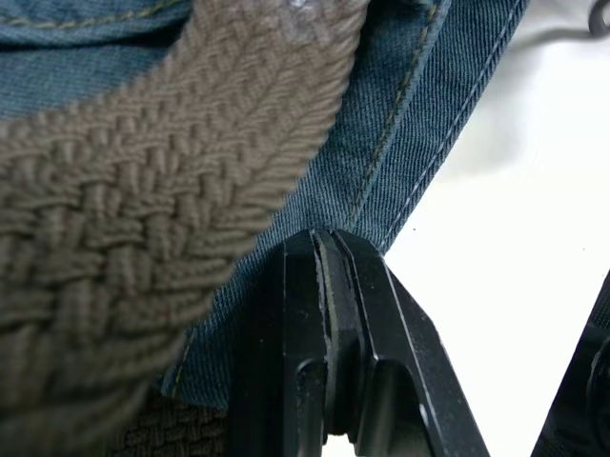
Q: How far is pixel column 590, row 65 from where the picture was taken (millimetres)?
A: Close to 165 millimetres.
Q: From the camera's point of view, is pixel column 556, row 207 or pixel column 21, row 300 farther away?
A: Pixel column 556, row 207 is the farther one.
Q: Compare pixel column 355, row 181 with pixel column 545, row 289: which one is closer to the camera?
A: The closer one is pixel column 355, row 181.
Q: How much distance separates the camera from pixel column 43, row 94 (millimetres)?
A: Looks like 74 millimetres.
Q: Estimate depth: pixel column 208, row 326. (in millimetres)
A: That's 79 millimetres.
